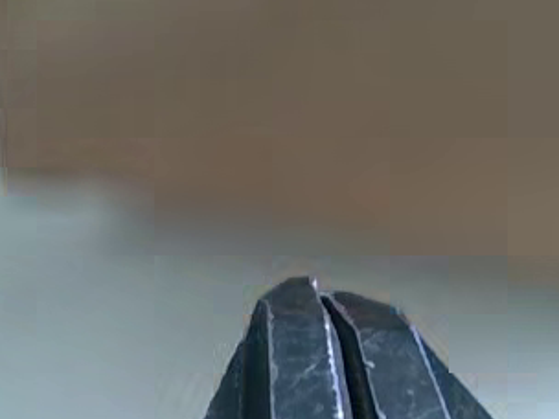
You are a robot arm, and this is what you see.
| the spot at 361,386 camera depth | 2.7 inches |
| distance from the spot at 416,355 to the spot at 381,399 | 0.3 inches |
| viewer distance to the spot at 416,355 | 2.9 inches |
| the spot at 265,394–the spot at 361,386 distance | 0.4 inches |
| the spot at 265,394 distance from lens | 2.6 inches |
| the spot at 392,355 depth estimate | 2.8 inches |
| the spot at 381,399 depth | 2.6 inches |
